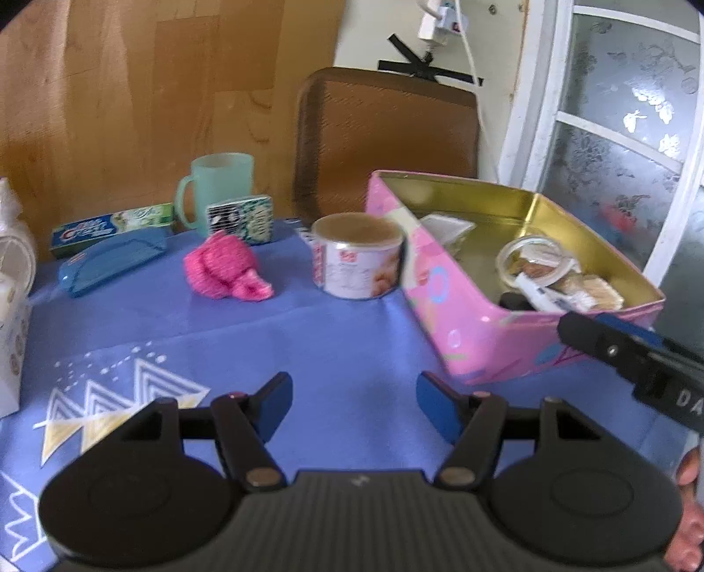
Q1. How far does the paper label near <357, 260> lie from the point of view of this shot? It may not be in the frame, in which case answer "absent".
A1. approximately 27.3 centimeters

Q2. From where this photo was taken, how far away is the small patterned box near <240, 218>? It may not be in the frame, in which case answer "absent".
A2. approximately 34.5 centimeters

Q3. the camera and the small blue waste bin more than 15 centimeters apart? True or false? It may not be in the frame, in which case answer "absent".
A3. absent

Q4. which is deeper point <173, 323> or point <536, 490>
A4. point <173, 323>

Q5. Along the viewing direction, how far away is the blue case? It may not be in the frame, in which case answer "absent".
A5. approximately 28.5 centimeters

